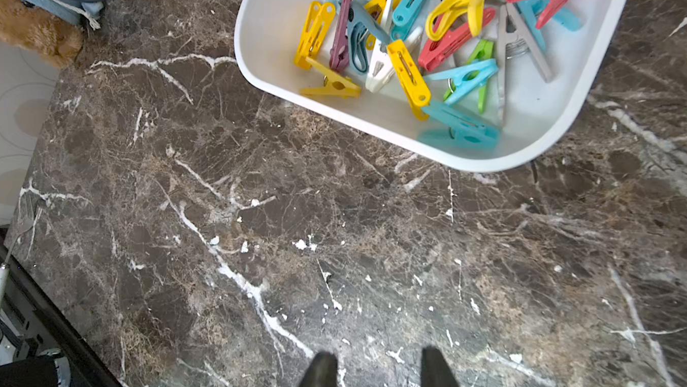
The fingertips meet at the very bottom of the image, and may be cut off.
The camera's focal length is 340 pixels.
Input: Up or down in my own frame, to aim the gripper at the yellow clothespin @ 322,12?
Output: up
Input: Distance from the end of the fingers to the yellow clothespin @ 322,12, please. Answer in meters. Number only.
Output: 0.265
